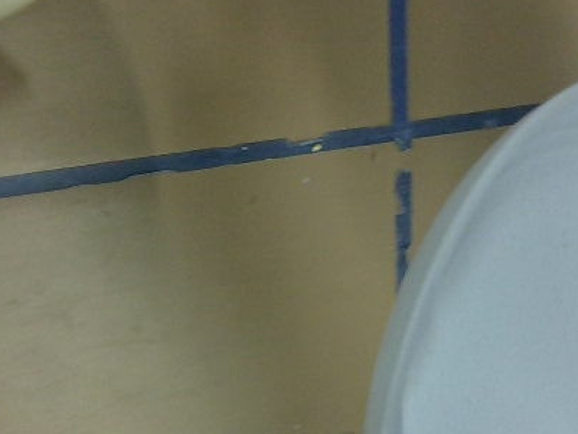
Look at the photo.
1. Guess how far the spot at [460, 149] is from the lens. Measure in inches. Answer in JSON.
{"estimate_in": 14.8}
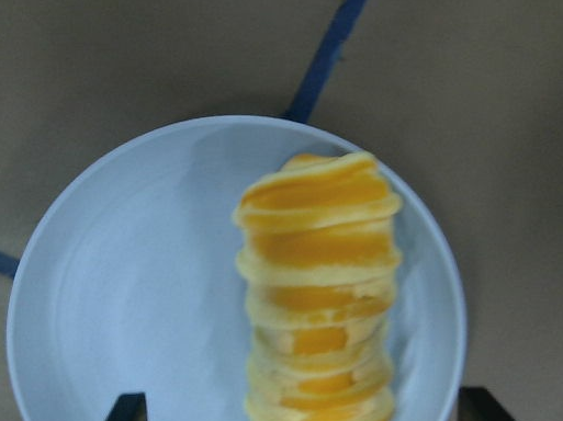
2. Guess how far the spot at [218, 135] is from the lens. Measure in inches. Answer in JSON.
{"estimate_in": 8.4}
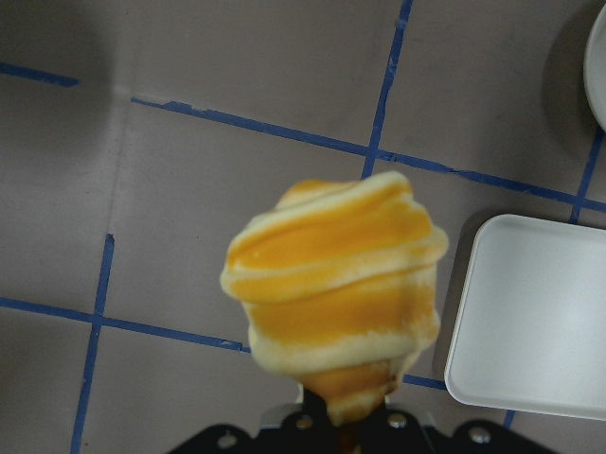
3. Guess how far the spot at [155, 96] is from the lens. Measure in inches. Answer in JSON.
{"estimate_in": 17.3}
